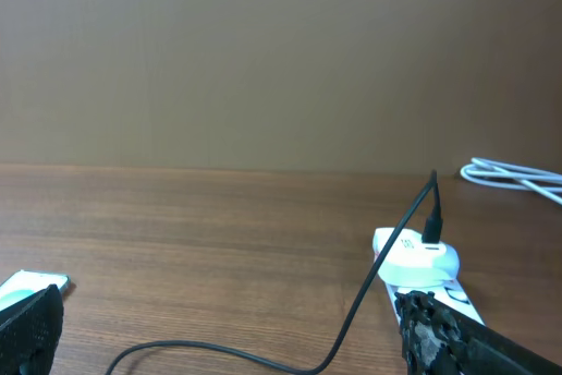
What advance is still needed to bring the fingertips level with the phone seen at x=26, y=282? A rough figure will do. 0.22 m
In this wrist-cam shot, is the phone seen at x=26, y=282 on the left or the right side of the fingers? Left
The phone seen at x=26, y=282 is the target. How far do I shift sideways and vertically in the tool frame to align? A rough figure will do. Left 0.22 m, down 0.19 m
